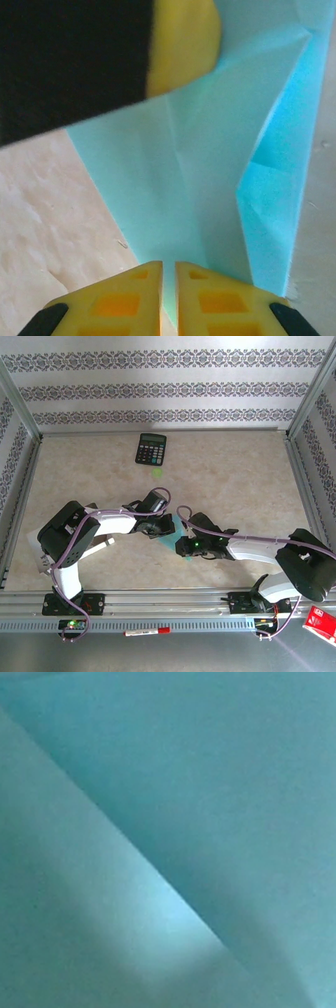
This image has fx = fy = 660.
### How far from the camera would you say the point at <208, 938> is? Reply in plain English.
About 82 millimeters.

### What's the depth of the point at <243, 967> in this frame? Reply in plain English.
That's 87 millimeters.

### Judge whether the point at <109, 960> lies more than 110 millimeters away from the camera.
no

### Say the depth of the point at <202, 679>. Reply in plain English.
It's about 77 millimeters away.

### What's the distance to the point at <149, 747> from the camera position? Reply in plain English.
The depth is 74 millimeters.

### Give the depth of the point at <153, 963> relative to the camera. Reply in plain English.
About 78 millimeters from the camera.

### At what distance from the camera does the point at <5, 965> appear? Reply in plain English.
68 millimeters.

